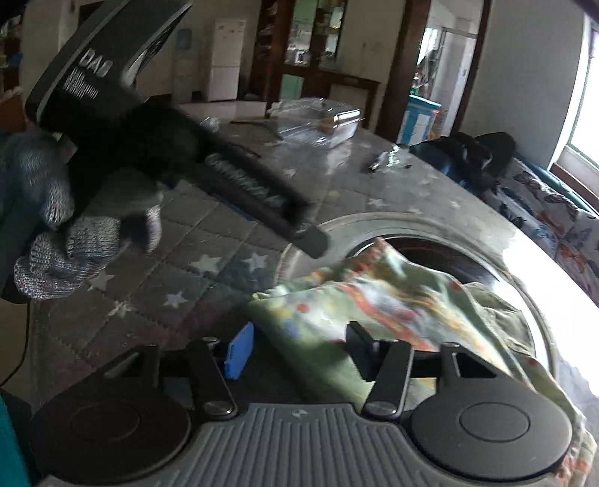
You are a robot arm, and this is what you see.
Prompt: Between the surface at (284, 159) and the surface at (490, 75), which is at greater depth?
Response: The surface at (490, 75).

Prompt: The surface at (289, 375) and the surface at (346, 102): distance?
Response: Around 3068 millimetres.

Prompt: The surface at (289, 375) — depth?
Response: Around 162 millimetres.

